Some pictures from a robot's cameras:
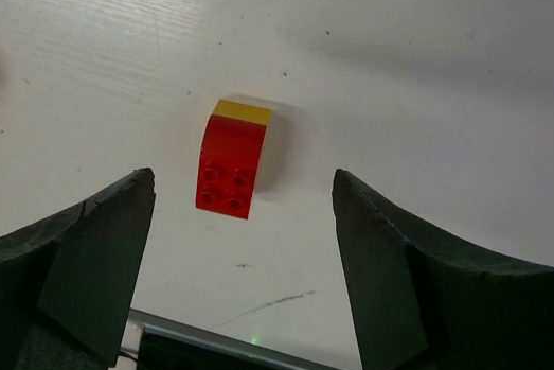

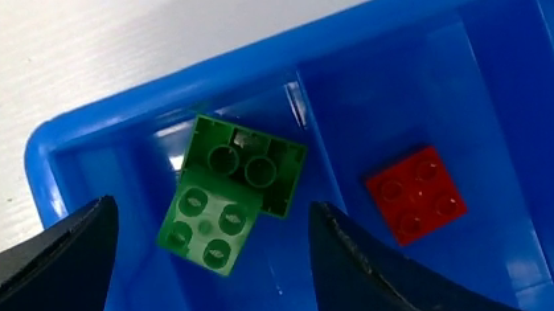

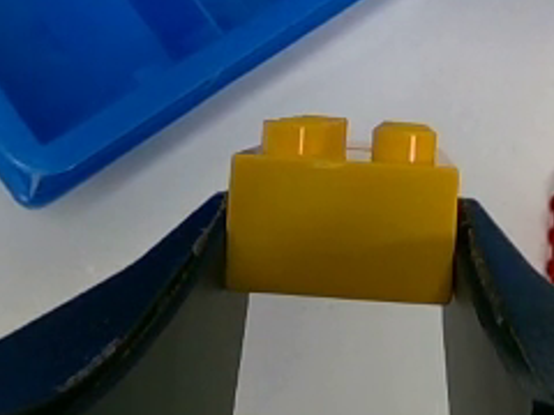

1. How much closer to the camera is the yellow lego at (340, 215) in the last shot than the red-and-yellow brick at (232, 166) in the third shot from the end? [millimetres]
102 mm
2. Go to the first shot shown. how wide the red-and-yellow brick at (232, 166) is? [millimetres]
32 mm
